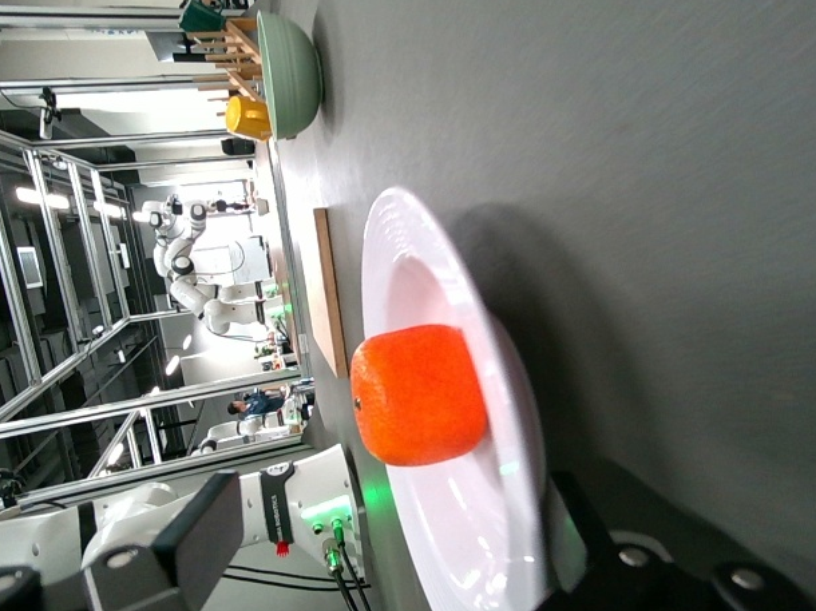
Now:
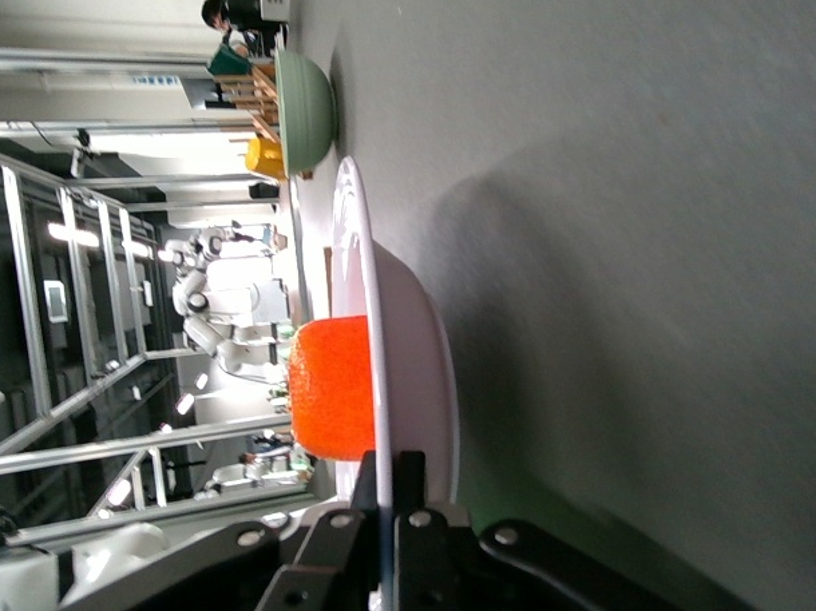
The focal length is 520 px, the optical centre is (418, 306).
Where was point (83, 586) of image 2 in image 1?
[104, 536]
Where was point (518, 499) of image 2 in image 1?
hidden
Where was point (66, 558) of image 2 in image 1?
[85, 510]
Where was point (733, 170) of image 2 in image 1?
[675, 177]
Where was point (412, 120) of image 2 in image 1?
[406, 97]
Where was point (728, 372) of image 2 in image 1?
[671, 326]
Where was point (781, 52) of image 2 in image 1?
[707, 95]
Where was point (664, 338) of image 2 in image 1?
[626, 301]
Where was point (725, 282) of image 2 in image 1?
[669, 260]
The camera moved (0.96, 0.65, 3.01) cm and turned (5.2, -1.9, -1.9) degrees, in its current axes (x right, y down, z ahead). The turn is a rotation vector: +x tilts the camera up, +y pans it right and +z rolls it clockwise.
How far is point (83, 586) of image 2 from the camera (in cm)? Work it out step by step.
Same point in image 1: (104, 536)
Lens distortion: small
Corrected for the turn = (104, 536) rotated by (-5.2, 1.9, 1.9) degrees = (105, 579)
Parallax in x = 105 - 83 = 22 px
Pixels from centre = 105 - 418 = -313 px
Depth = (focal length * move right - pixels from centre * move ahead) / parallax = (520 * 0.96 - (-313) * 3.01) / 22 = (499.2 - (-942.13)) / 22 = 1441.33 / 22 = 65.5 cm
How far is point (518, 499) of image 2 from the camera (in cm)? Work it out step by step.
Same point in image 1: hidden, so can't triangulate
Depth by eye ~ 18.8 cm
